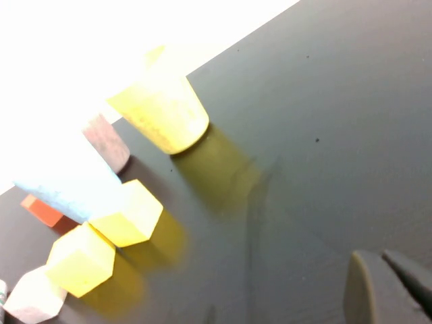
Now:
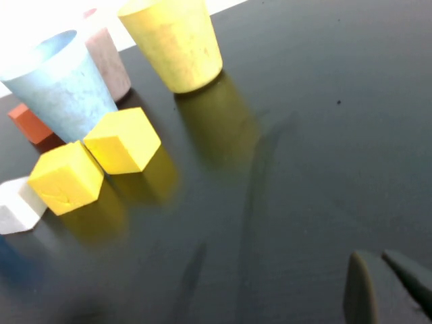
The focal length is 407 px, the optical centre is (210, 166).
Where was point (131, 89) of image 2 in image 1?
[130, 156]
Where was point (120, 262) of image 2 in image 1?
out of view
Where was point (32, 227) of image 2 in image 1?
[57, 314]
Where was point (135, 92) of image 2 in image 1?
[135, 159]
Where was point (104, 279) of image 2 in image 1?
out of view
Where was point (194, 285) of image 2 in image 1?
out of view
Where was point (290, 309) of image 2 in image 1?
out of view
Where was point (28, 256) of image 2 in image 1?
out of view
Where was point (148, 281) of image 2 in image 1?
out of view
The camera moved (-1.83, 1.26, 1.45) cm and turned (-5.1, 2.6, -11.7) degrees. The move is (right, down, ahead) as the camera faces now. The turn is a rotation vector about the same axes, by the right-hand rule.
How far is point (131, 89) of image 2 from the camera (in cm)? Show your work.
Same point in image 1: (130, 156)
Lens distortion: small
Corrected for the turn = (130, 156) rotated by (5.1, -2.6, 11.7) degrees = (118, 101)
Parallax in x = 118 - 131 = -13 px
Pixels from centre = 118 - 210 = -92 px
Depth = (focal length * move right - pixels from centre * move ahead) / parallax = (407 * (-1.83) - (-92) * 1.45) / (-13) = (-744.81 - (-133.4)) / (-13) = -611.41 / (-13) = 47.0 cm
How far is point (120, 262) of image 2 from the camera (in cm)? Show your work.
Same point in image 1: out of view, so can't triangulate
Depth by eye ≈ 23.9 cm
